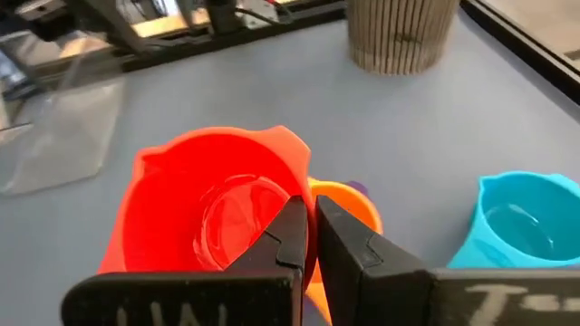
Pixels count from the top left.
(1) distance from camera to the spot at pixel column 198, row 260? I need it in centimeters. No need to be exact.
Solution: 13 cm.
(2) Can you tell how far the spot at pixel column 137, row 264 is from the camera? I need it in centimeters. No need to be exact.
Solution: 11 cm.
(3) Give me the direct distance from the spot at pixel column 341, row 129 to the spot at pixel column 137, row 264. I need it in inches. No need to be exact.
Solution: 10 in.
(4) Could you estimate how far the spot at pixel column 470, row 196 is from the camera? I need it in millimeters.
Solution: 257 mm.
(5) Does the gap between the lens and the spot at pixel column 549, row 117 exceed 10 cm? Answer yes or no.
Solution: Yes.
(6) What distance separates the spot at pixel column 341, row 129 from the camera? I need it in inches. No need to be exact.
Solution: 13 in.
